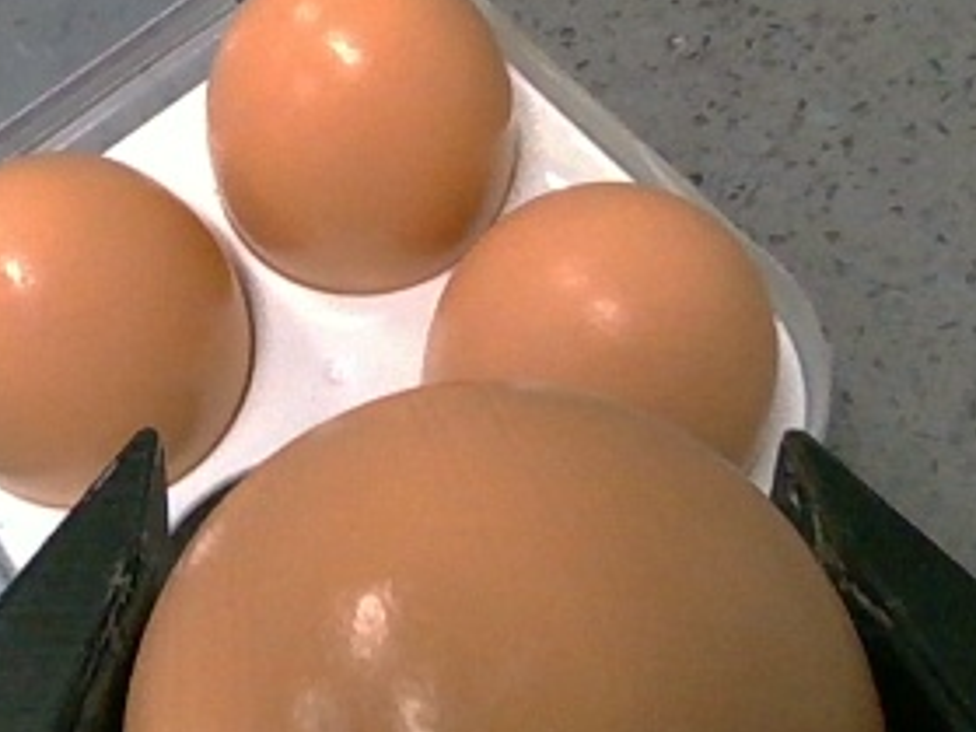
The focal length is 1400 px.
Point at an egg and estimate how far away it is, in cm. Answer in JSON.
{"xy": [505, 695], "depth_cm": 6.5}
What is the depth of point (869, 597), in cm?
8.1
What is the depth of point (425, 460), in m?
0.074
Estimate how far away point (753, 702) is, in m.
0.066
